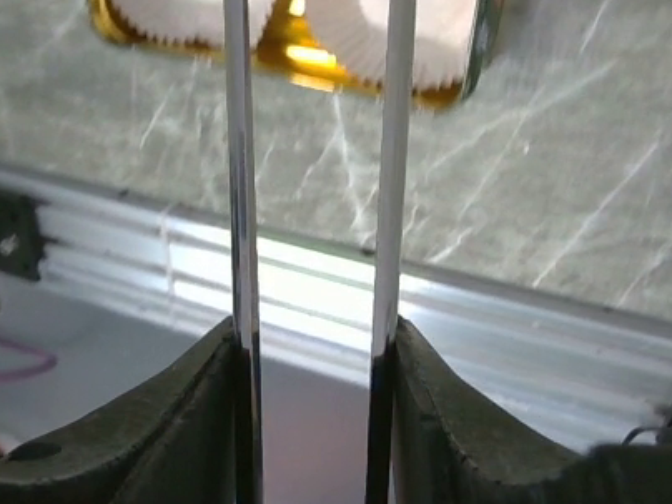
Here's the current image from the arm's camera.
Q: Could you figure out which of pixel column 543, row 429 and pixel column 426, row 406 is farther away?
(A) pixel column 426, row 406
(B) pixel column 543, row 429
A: (B)
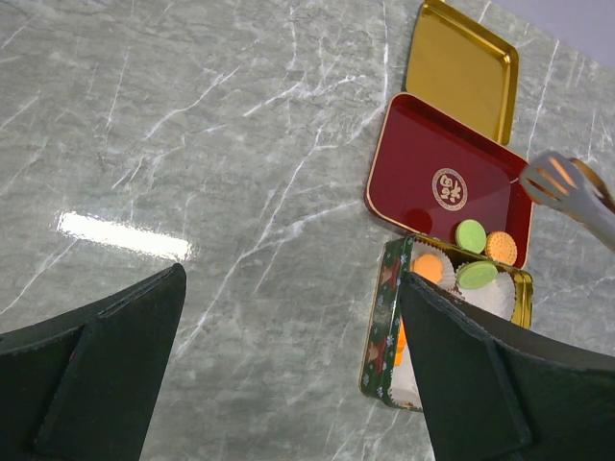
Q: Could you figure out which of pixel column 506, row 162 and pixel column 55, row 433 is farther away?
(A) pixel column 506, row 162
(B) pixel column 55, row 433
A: (A)
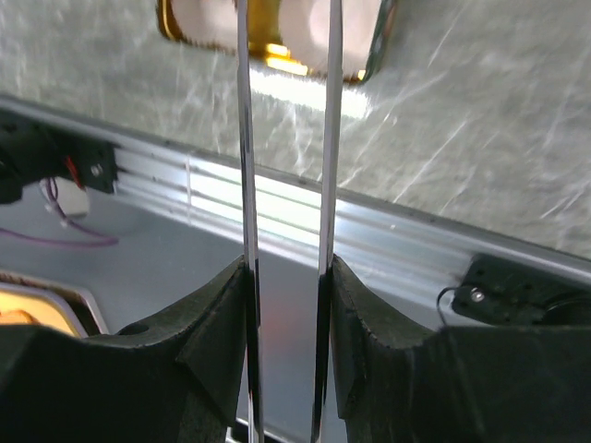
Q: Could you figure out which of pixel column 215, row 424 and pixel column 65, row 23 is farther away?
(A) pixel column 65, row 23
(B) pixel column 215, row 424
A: (A)
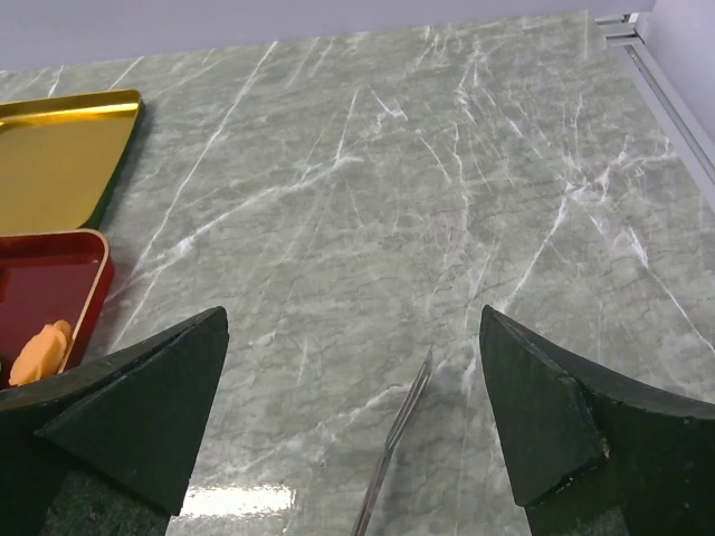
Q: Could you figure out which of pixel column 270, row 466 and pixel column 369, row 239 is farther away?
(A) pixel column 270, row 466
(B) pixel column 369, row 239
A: (B)
